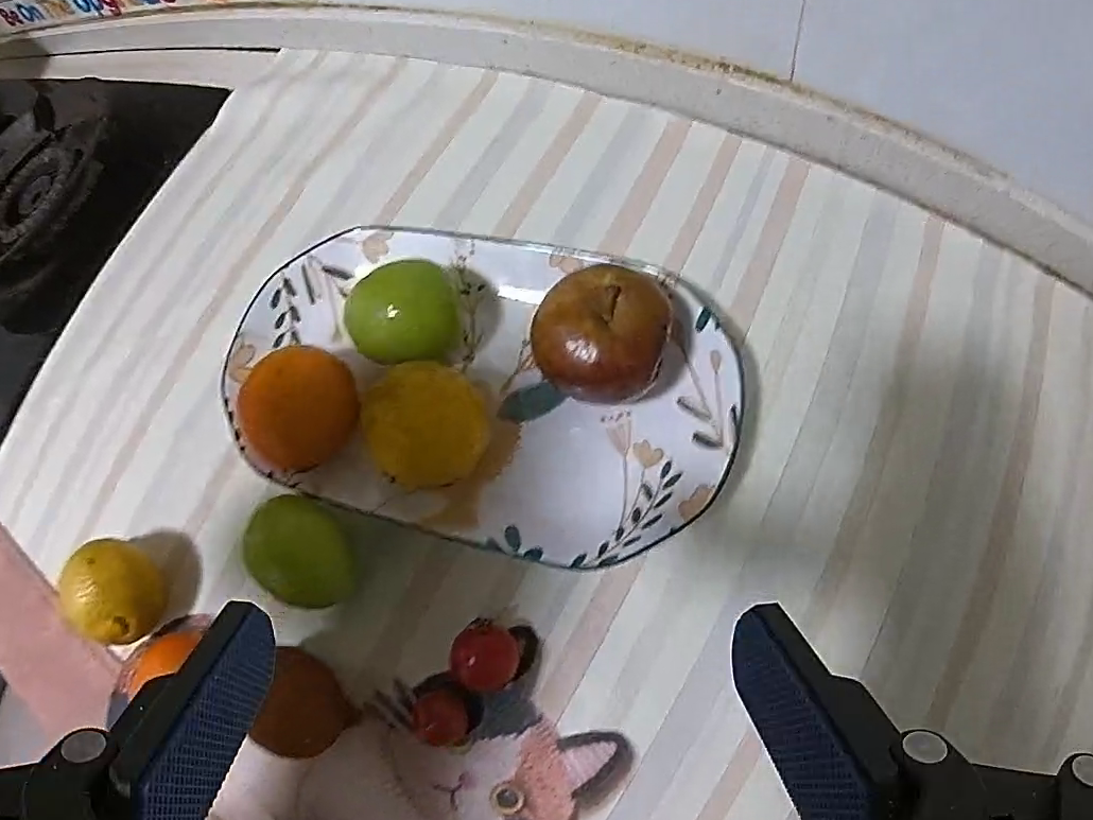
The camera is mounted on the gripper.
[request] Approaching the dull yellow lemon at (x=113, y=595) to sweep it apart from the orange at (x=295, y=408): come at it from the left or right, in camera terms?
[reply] right
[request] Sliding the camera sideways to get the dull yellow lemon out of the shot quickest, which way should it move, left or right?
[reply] right
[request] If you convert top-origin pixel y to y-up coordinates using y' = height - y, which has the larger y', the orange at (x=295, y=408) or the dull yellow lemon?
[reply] the orange
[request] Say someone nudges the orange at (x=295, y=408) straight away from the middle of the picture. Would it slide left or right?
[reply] left
